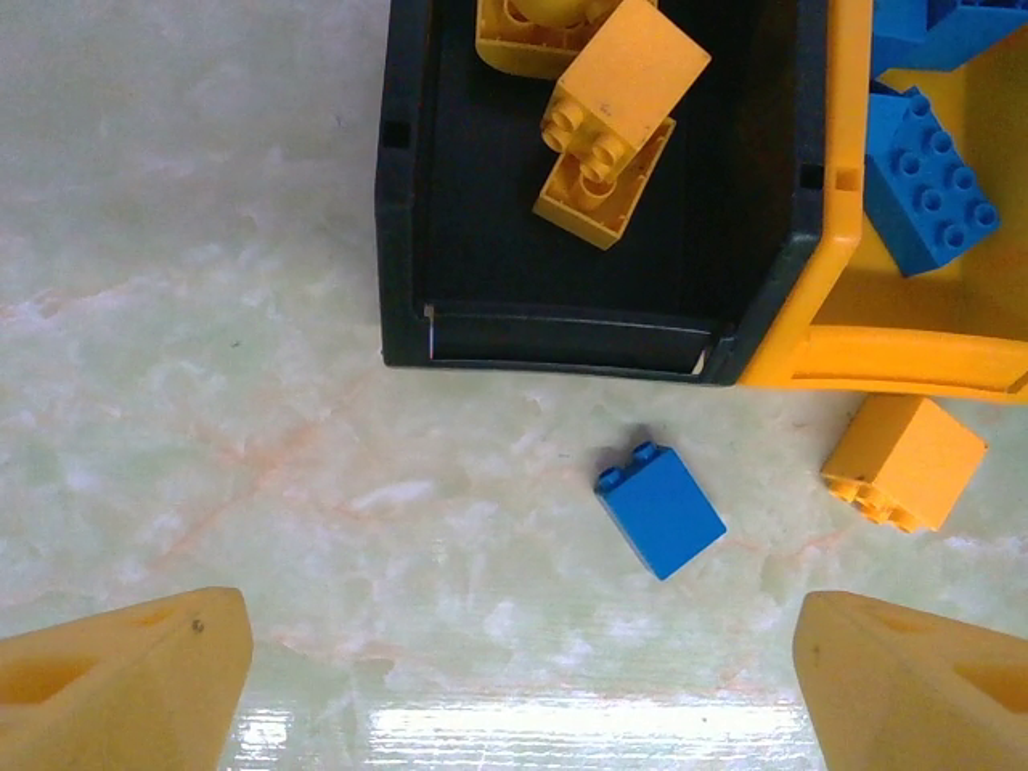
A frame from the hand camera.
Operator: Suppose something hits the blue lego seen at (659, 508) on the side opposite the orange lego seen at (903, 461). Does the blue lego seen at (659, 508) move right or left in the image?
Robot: right
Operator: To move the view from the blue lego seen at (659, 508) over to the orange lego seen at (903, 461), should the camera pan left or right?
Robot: right
